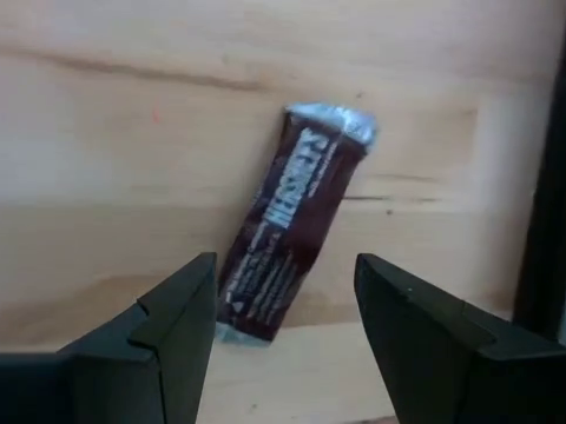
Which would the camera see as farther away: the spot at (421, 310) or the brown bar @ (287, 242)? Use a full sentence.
Between the spot at (421, 310) and the brown bar @ (287, 242), the object deeper in the scene is the brown bar @ (287, 242).
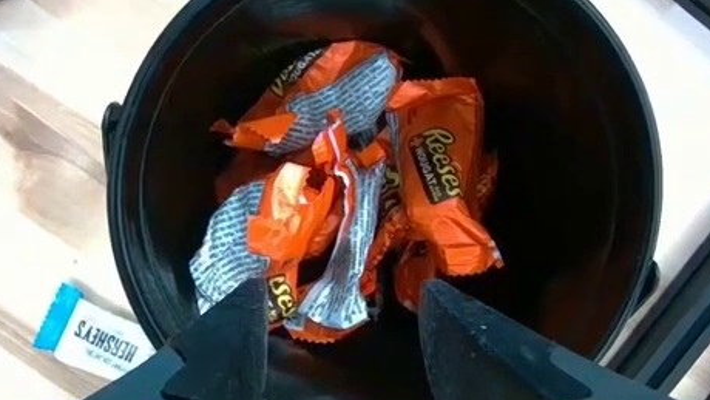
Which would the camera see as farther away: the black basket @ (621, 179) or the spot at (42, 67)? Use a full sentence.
Between the black basket @ (621, 179) and the spot at (42, 67), the object deeper in the scene is the spot at (42, 67).
